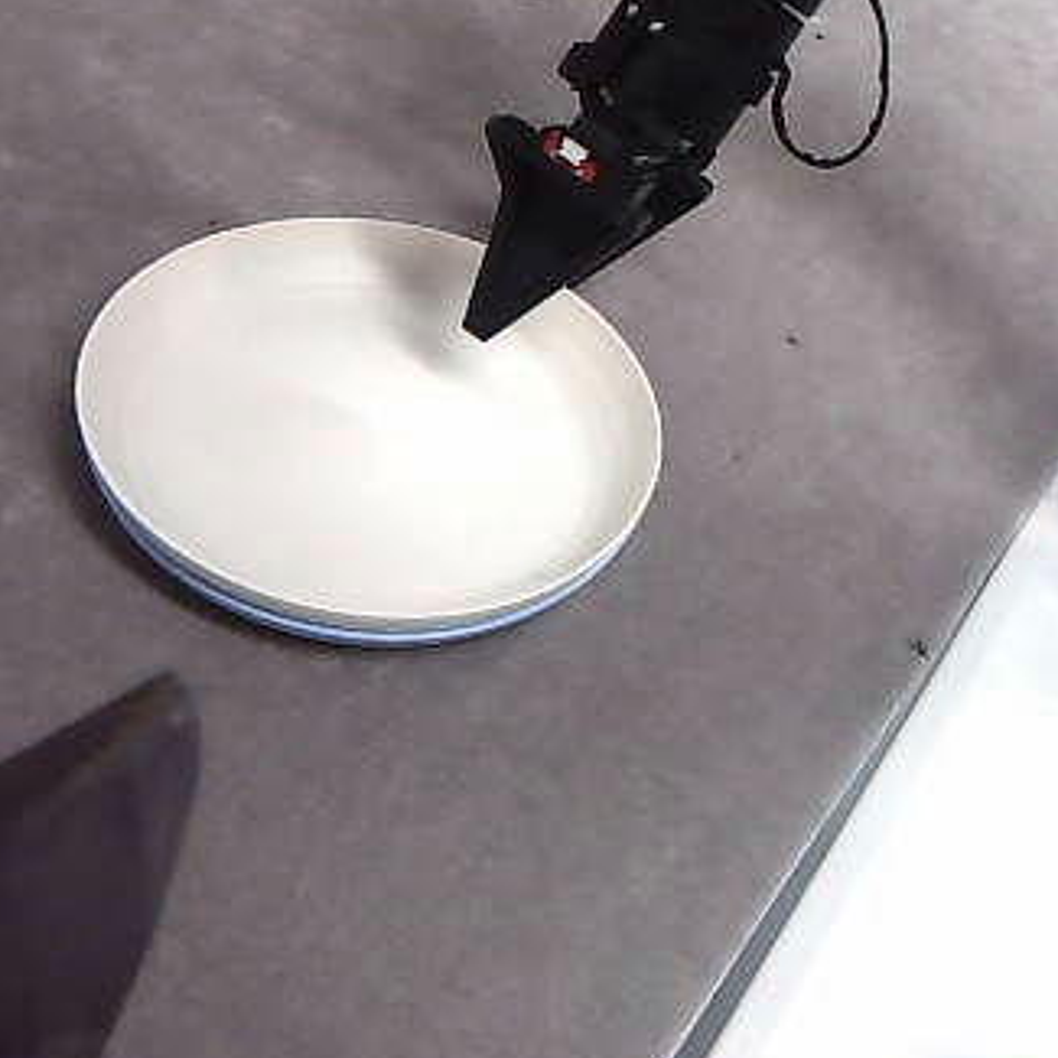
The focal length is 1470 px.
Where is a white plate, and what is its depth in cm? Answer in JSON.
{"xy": [353, 473], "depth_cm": 53.0}
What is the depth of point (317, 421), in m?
0.541
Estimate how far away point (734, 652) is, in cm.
53.6
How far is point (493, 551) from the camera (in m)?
0.524
